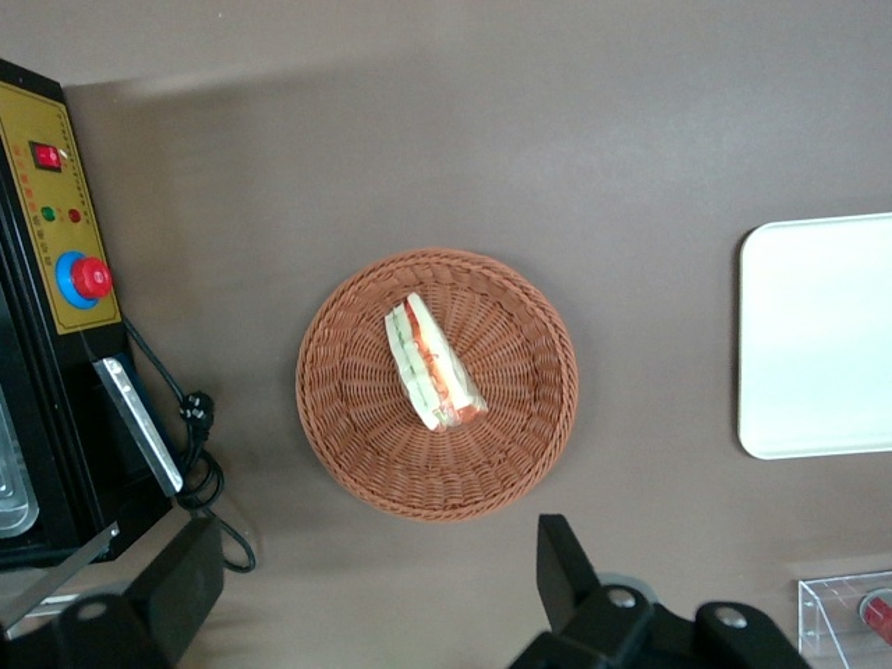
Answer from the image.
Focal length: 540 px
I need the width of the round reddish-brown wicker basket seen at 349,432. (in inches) 11.7 in
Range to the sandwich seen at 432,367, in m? 0.515 m
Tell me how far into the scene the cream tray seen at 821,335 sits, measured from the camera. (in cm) 59.3 cm
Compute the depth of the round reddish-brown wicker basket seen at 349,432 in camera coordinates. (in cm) 60.9 cm
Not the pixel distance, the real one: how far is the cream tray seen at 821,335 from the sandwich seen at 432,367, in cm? 43.5 cm
